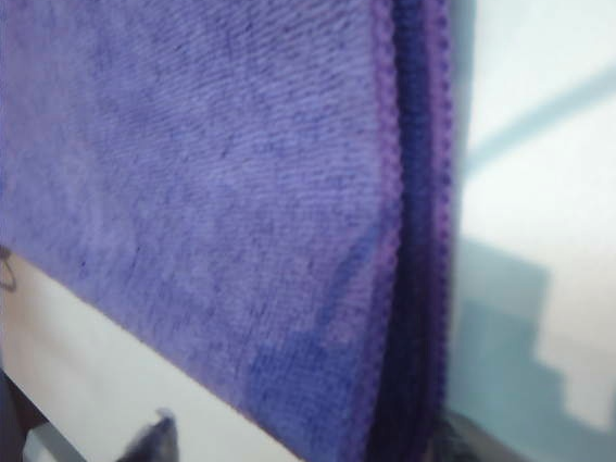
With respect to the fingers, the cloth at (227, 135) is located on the left.
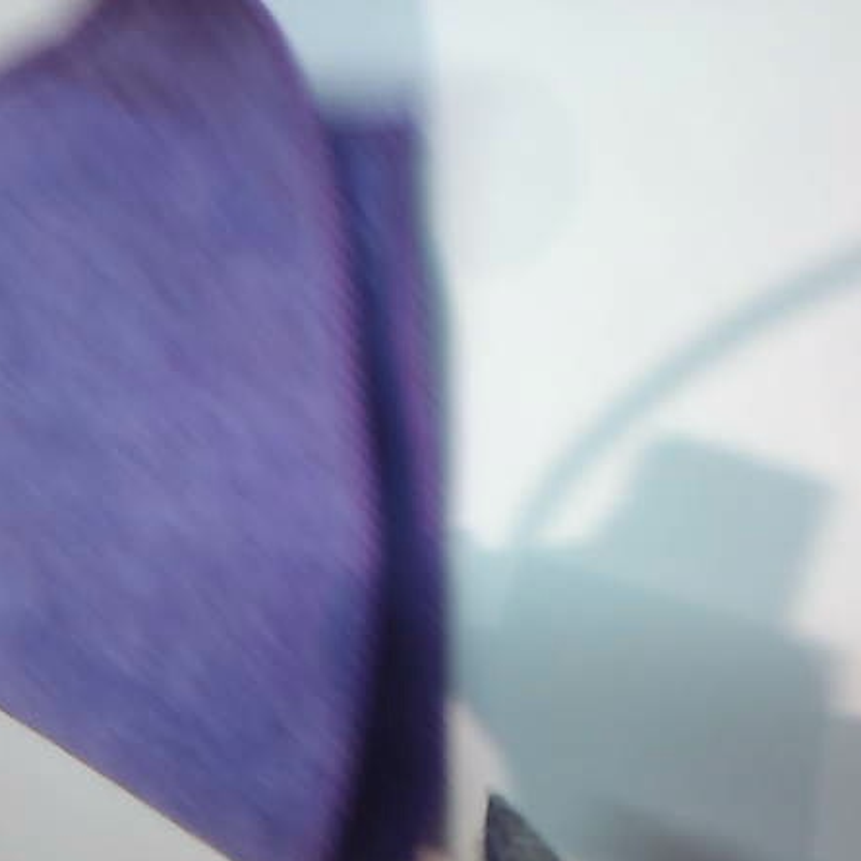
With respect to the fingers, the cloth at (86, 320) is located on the left.
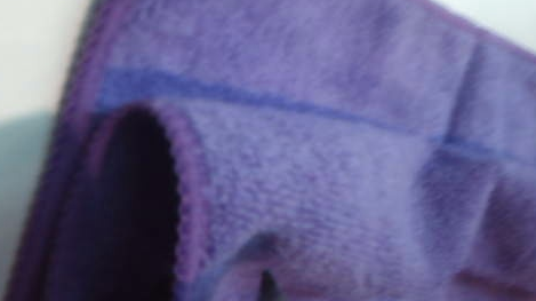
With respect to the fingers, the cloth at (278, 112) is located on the right.
